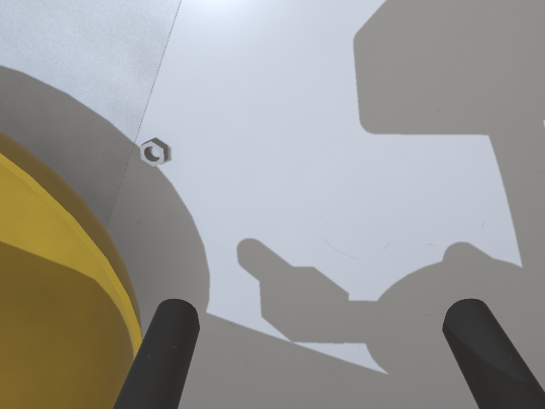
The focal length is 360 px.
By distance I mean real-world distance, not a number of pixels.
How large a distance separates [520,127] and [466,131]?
0.020 m

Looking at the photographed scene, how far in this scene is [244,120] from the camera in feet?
0.468

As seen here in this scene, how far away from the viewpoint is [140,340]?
13.4cm

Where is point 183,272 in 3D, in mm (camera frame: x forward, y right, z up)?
(183, -45, -35)

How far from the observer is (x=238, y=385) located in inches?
8.80

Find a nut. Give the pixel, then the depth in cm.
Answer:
(149, 157), 15.2 cm

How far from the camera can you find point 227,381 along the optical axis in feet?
0.730

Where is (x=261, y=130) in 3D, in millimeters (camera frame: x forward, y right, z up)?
(144, -4, 29)

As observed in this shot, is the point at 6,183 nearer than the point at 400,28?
No

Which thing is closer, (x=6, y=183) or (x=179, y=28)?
(x=179, y=28)

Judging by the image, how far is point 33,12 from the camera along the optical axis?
132 millimetres

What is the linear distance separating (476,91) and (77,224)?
14.3 centimetres

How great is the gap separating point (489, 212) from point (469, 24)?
0.077 m

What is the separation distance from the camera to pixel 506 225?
15.3 cm

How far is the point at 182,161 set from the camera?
15.4 cm

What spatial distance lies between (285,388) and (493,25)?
0.213m

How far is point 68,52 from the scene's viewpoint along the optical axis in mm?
137
